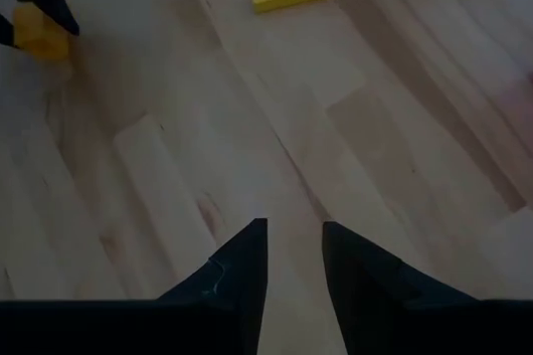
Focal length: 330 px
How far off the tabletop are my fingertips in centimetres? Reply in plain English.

The fingertips are 16.7 centimetres off the tabletop.

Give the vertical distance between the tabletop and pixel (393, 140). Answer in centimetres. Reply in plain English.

Relative to the tabletop, the height of pixel (393, 140) is 0.0 centimetres.

